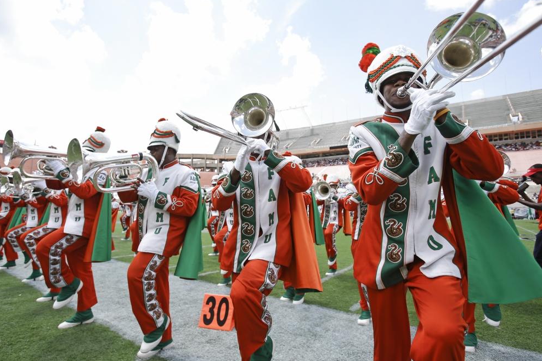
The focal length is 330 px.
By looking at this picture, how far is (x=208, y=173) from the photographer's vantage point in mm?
49586

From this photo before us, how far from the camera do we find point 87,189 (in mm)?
4318

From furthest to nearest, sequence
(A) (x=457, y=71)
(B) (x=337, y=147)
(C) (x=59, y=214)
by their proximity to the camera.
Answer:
(B) (x=337, y=147)
(C) (x=59, y=214)
(A) (x=457, y=71)

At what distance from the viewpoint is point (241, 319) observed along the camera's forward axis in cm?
247

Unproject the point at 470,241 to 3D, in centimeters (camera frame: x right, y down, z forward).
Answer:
(112, 34, 189)

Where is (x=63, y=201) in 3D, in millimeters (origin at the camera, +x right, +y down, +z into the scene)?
(-3337, 339, 5108)

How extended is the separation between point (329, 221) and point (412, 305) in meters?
3.08

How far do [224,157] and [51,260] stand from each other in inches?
2040

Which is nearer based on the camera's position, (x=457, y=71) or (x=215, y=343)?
(x=457, y=71)

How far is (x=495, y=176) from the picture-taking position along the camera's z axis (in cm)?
175

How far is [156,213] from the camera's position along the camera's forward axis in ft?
11.7

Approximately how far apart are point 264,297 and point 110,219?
2830 mm

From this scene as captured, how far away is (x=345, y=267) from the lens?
8016 millimetres

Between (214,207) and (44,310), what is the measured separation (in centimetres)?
334

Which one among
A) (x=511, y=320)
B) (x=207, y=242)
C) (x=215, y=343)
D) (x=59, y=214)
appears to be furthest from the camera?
(x=207, y=242)

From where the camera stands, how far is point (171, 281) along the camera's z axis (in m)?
6.10

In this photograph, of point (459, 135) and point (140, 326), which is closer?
point (459, 135)

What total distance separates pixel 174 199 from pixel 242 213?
92 cm

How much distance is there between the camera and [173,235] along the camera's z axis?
3.51 m

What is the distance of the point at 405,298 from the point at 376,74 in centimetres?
142

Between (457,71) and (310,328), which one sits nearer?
(457,71)

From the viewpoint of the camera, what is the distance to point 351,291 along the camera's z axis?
578 cm

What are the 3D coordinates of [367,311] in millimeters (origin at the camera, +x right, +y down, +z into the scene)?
(1175, 1611, 4102)
